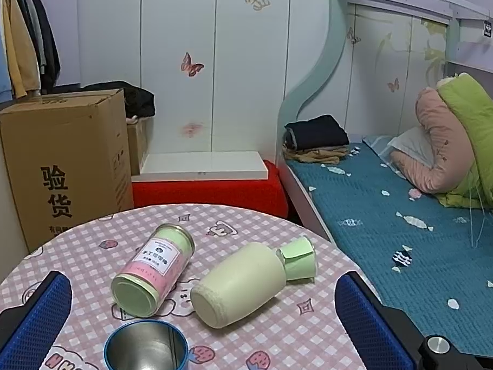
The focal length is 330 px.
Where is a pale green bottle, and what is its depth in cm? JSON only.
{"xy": [246, 284], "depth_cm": 38.7}
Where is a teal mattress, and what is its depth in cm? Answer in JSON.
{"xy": [446, 254], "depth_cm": 92.4}
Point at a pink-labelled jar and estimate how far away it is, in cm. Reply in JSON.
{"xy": [152, 278], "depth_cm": 40.2}
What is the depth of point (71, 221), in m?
1.308
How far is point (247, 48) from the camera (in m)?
1.740
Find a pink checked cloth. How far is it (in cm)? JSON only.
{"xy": [289, 351], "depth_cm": 35.6}
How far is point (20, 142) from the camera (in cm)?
116.1
